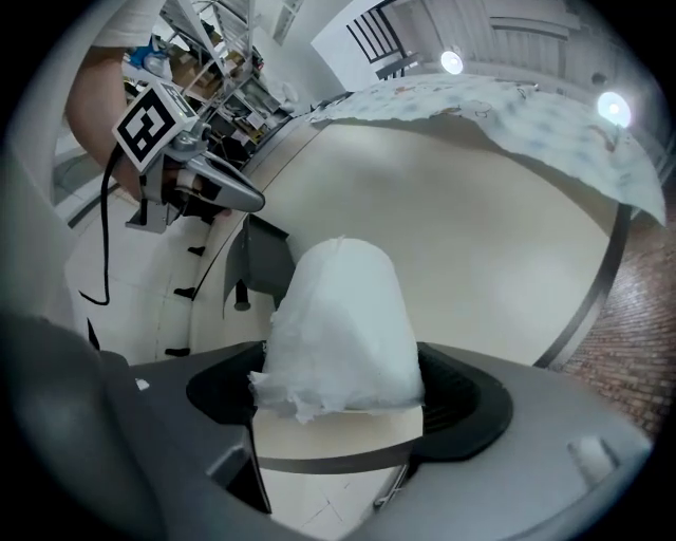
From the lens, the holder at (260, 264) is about 0.207 meters away.
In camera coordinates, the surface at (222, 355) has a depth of 0.055 meters.
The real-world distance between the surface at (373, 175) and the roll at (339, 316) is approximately 0.278 meters.
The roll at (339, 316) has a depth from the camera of 0.071 meters.
